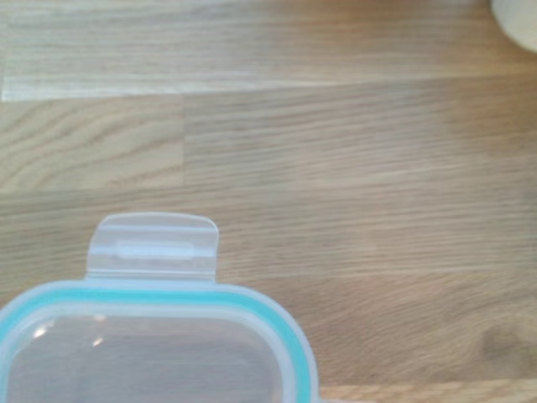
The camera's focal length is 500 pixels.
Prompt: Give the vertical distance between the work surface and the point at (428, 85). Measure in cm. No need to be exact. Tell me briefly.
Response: It's 0 centimetres up.

